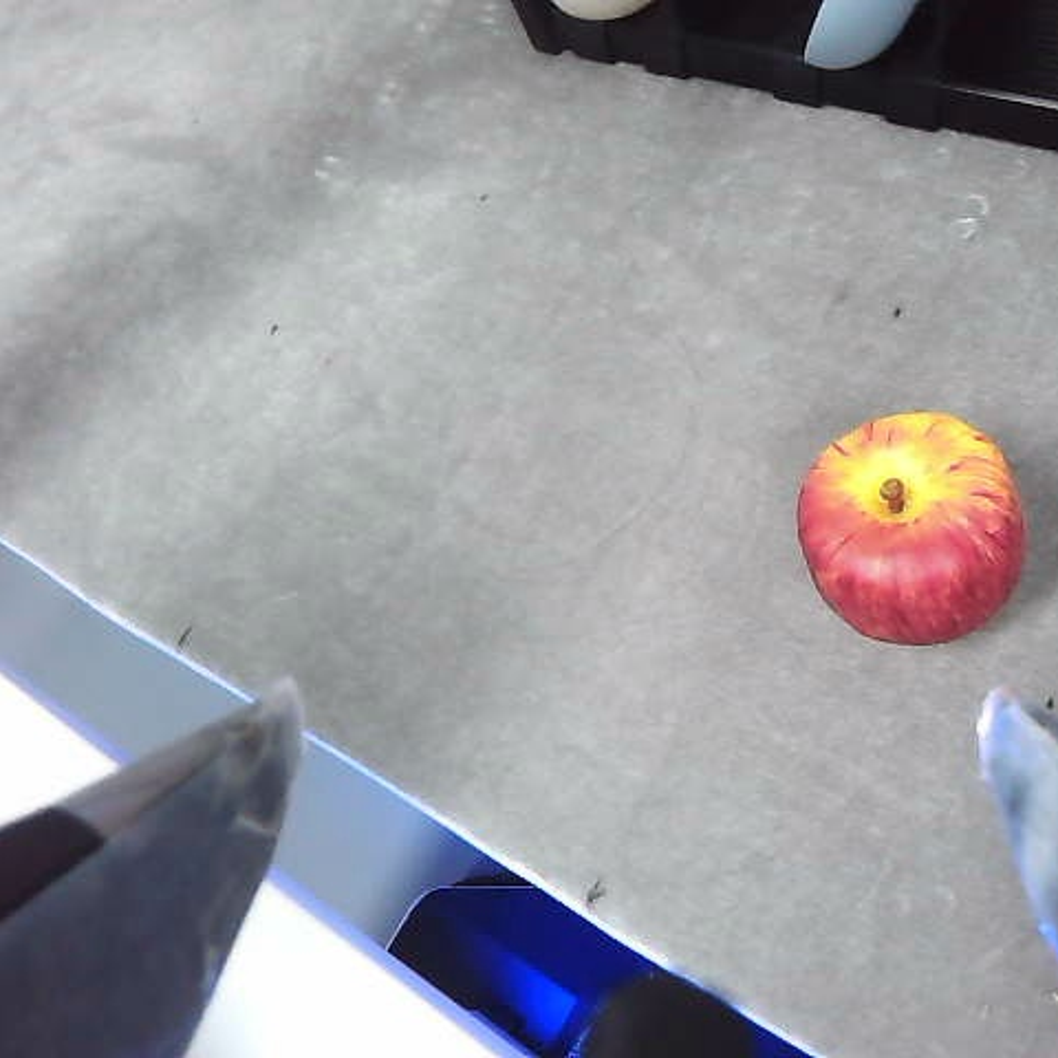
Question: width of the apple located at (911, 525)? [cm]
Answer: 6.6cm

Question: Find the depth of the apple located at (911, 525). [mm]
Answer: 298mm

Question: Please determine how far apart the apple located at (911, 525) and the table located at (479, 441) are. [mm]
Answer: 208mm

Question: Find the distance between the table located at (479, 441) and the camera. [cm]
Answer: 43.4cm

